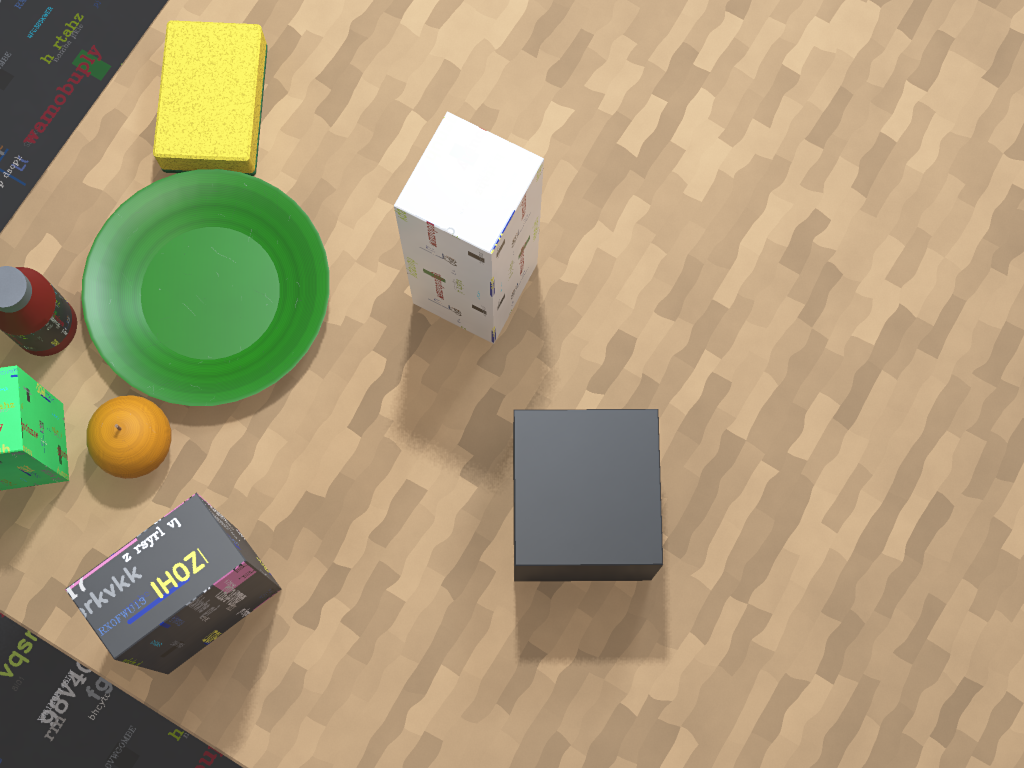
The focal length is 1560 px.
From where the camera stands, is the sponge at pixel column 210, row 97 or the box at pixel column 471, row 226 closer? the box
So how far away from us is the spot at pixel column 254, row 39 in this picture (cm)? approx. 119.9 cm
Can you tell how far the bottle at pixel column 34, row 312 is from the camera (cm)? approx. 110.4 cm
Using depth, how far is the spot at pixel column 1003, row 655 from the spot at pixel column 26, row 277 (cm)? approx. 74.6 cm
